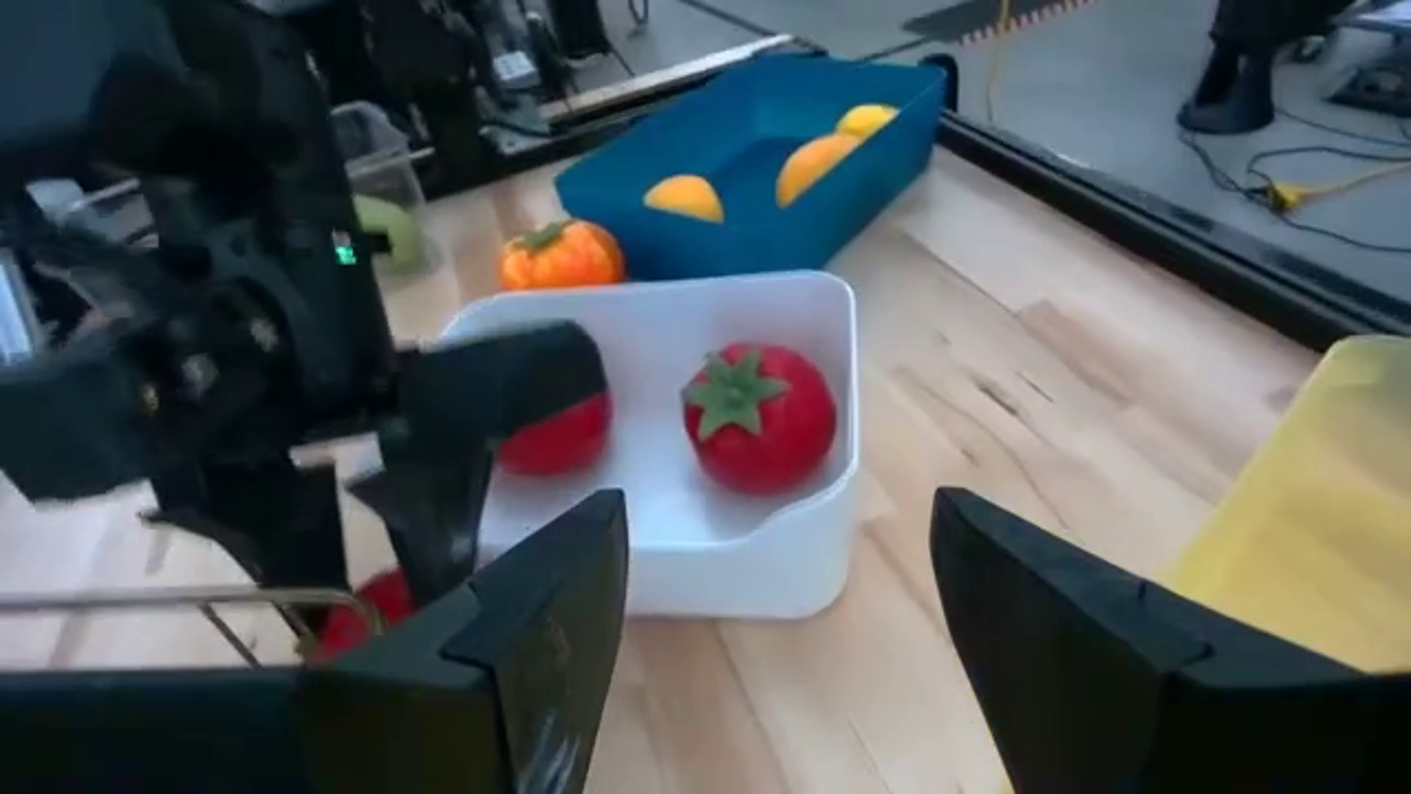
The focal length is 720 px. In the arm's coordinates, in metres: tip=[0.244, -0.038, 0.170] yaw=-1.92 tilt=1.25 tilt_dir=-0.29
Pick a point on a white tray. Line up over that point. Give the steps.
White tray: at (737, 554)
Going straight down, the gripper lands: below the picture
Offset right in the picture ≈ -0.020 m
Offset up in the picture ≈ 0.088 m
Picture right, in the arm's axes = (cos(yaw), sin(yaw)) = (cos(-1.92), sin(-1.92)) = (-0.342, -0.940)
Picture up, in the arm's axes = (-sin(yaw), cos(yaw)) = (0.940, -0.342)
Move = offset right × picture right + offset up × picture up = -0.020 × (-0.342, -0.940) + 0.088 × (0.940, -0.342) = (0.090, -0.011) m
Target = tip + move = (0.244, -0.038) + (0.090, -0.011) = (0.334, -0.049) m
Distance to move = √(0.090² + (-0.011)²) = 0.091 m
Lined up to begin with (within 0.02 m)? 0.091 ≥ 0.02, so no
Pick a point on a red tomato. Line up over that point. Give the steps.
Red tomato: at (556, 448)
Going straight down, the gripper lands: below the picture
Offset right in the picture ≈ -0.103 m
Offset up in the picture ≈ 0.170 m
Picture right, in the arm's axes = (cos(yaw), sin(yaw)) = (cos(-1.92), sin(-1.92)) = (-0.342, -0.940)
Picture up, in the arm's axes = (-sin(yaw), cos(yaw)) = (0.940, -0.342)
Move = offset right × picture right + offset up × picture up = -0.103 × (-0.342, -0.940) + 0.170 × (0.940, -0.342) = (0.195, 0.039) m
Target = tip + move = (0.244, -0.038) + (0.195, 0.039) = (0.439, 0.001) m
Distance to move = √(0.195² + 0.039²) = 0.199 m
Lined up to begin with (within 0.02 m)? 0.199 ≥ 0.02, so no
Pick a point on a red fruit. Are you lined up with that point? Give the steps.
Red fruit: at (761, 415)
Going straight down, the gripper lands: below the picture
Offset right in the picture ≈ -0.007 m
Offset up in the picture ≈ 0.152 m
Picture right, in the arm's axes = (cos(yaw), sin(yaw)) = (cos(-1.92), sin(-1.92)) = (-0.342, -0.940)
Picture up, in the arm's axes = (-sin(yaw), cos(yaw)) = (0.940, -0.342)
Move = offset right × picture right + offset up × picture up = -0.007 × (-0.342, -0.940) + 0.152 × (0.940, -0.342) = (0.145, -0.045) m
Target = tip + move = (0.244, -0.038) + (0.145, -0.045) = (0.389, -0.083) m
Distance to move = √(0.145² + (-0.045)²) = 0.152 m
Lined up (within 0.02 m)? 0.152 ≥ 0.02, so no
